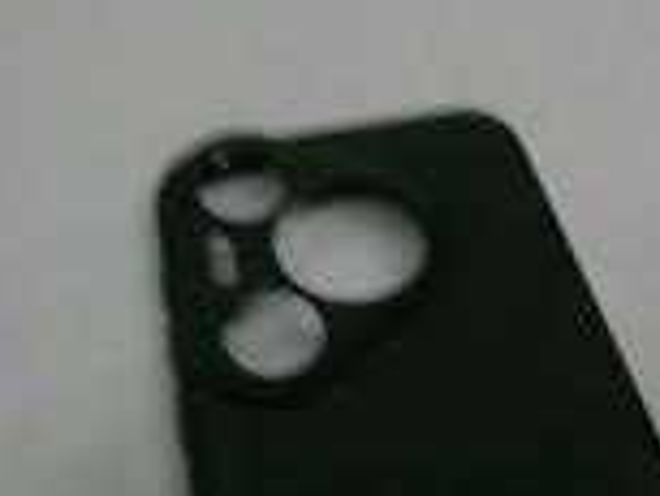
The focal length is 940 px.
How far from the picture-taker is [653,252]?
189 millimetres

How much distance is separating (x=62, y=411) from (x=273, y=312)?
0.042 m

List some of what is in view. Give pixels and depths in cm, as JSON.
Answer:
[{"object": "black phone case", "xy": [429, 442], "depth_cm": 15.4}]

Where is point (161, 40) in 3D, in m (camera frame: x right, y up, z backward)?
(-0.042, 0.052, -0.234)

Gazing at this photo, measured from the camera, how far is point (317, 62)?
0.747 feet

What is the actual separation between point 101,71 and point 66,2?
1.21 inches

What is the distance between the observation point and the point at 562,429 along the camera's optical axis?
0.509 feet

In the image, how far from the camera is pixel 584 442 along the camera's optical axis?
154mm

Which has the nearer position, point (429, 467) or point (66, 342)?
point (429, 467)

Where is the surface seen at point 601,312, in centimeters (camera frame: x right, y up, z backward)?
(4.9, -1.2, -17.0)

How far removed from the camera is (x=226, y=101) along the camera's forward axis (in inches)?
8.65

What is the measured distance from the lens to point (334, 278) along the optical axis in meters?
0.179

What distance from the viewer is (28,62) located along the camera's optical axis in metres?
0.230

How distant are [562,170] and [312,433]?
0.284 ft

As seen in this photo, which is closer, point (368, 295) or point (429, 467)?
point (429, 467)

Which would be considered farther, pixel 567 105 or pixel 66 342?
pixel 567 105

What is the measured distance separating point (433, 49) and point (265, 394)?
10.9 centimetres

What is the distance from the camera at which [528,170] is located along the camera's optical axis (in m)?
0.191
